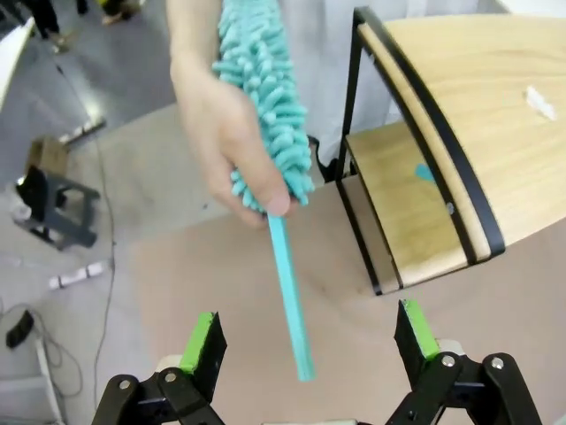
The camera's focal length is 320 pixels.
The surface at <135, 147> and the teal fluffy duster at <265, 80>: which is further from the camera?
Between the teal fluffy duster at <265, 80> and the surface at <135, 147>, the one that lies farther from the camera is the surface at <135, 147>.
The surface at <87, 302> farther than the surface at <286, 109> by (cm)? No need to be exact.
Relative to the camera, the surface at <87, 302> is deeper than the surface at <286, 109> by 124 centimeters.
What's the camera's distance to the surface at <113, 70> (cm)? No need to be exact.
Measured from the camera, the surface at <113, 70> is 194 centimeters away.
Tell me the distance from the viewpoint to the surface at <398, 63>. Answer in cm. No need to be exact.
The camera sees the surface at <398, 63> at a depth of 21 centimeters.
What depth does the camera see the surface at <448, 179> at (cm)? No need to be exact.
Looking through the camera, the surface at <448, 179> is about 18 centimeters away.
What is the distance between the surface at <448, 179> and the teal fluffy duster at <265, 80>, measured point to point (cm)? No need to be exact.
From the surface at <448, 179> to the teal fluffy duster at <265, 80> it is 13 centimeters.
